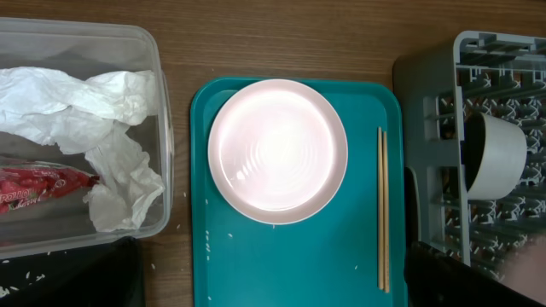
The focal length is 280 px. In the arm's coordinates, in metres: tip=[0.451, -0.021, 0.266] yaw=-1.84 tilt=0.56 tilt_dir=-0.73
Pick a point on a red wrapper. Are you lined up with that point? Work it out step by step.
Red wrapper: at (35, 182)
Where the gripper would land: (215, 189)
Offset right in the picture ≈ -0.163 m
Offset up in the picture ≈ 0.014 m
Picture right, in the arm's axes = (cos(yaw), sin(yaw)) = (cos(-1.84), sin(-1.84)) = (-0.266, -0.964)
Picture up, in the arm's axes = (-sin(yaw), cos(yaw)) = (0.964, -0.266)
Move = offset right * picture right + offset up * picture up = -0.163 * (-0.266, -0.964) + 0.014 * (0.964, -0.266) = (0.057, 0.153) m
Goal = tip + move = (0.451, -0.021) + (0.057, 0.153) = (0.508, 0.132) m
Distance to move = sqrt(0.057^2 + 0.153^2) = 0.163 m
Lined up (within 0.02 m)? 0.163 >= 0.02, so no
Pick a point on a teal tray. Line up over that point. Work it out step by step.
Teal tray: at (302, 263)
Where the gripper would land: (215, 189)
Offset right in the picture ≈ 0.119 m
Offset up in the picture ≈ -0.104 m
Picture right, in the arm's axes = (cos(yaw), sin(yaw)) = (cos(-1.84), sin(-1.84)) = (-0.266, -0.964)
Picture up, in the arm's axes = (-sin(yaw), cos(yaw)) = (0.964, -0.266)
Move = offset right * picture right + offset up * picture up = 0.119 * (-0.266, -0.964) + (-0.104) * (0.964, -0.266) = (-0.132, -0.087) m
Goal = tip + move = (0.451, -0.021) + (-0.132, -0.087) = (0.319, -0.108) m
Distance to move = sqrt((-0.132)^2 + (-0.087)^2) = 0.158 m
Lined up already (within 0.02 m)? 0.158 >= 0.02, so no
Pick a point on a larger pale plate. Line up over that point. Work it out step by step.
Larger pale plate: at (277, 140)
Where the gripper would land: (215, 189)
Offset right in the picture ≈ 0.081 m
Offset up in the picture ≈ 0.066 m
Picture right, in the arm's axes = (cos(yaw), sin(yaw)) = (cos(-1.84), sin(-1.84)) = (-0.266, -0.964)
Picture up, in the arm's axes = (-sin(yaw), cos(yaw)) = (0.964, -0.266)
Move = offset right * picture right + offset up * picture up = 0.081 * (-0.266, -0.964) + 0.066 * (0.964, -0.266) = (0.042, -0.096) m
Goal = tip + move = (0.451, -0.021) + (0.042, -0.096) = (0.493, -0.117) m
Distance to move = sqrt(0.042^2 + (-0.096)^2) = 0.105 m
Lined up already (within 0.02 m)? 0.105 >= 0.02, so no
